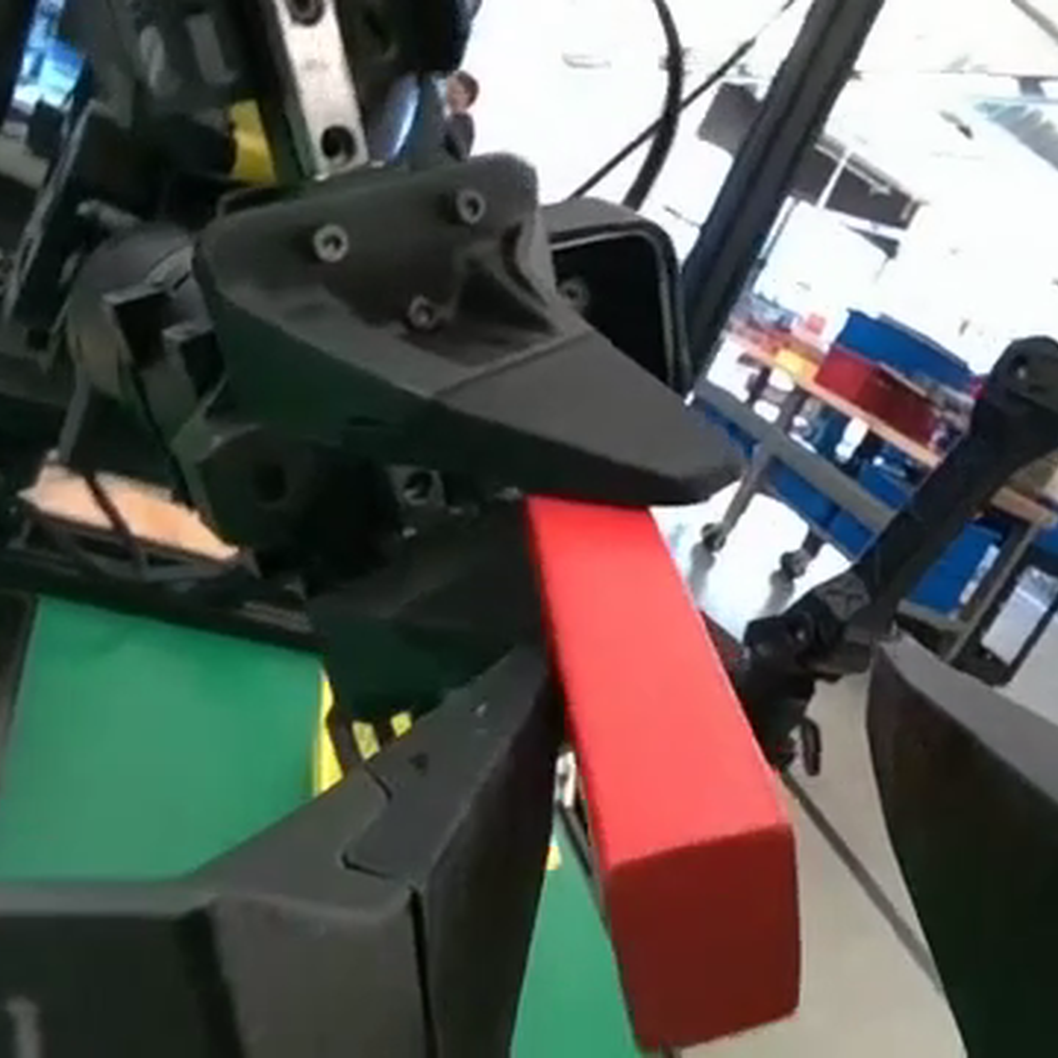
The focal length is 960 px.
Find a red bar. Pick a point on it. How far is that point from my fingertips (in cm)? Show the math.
Where the fingertips would meet: at (707, 705), depth ≈ 11.0 cm
Red bar: at (692, 836), depth ≈ 6.9 cm
Ahead = object depth - fingertip depth = 6.9 - 11.0 = -4.1 cm
Right of the fingertips ≈ -0.5 cm
Down from the fingertips ≈ 0.3 cm
Straight-line distance = √(ahead² + right² + down²) = √((-4.1)² + (-0.5)² + 0.3²) = 4.1 cm
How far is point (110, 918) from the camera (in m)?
0.035
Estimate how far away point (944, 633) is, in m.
4.120
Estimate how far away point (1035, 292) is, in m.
5.042
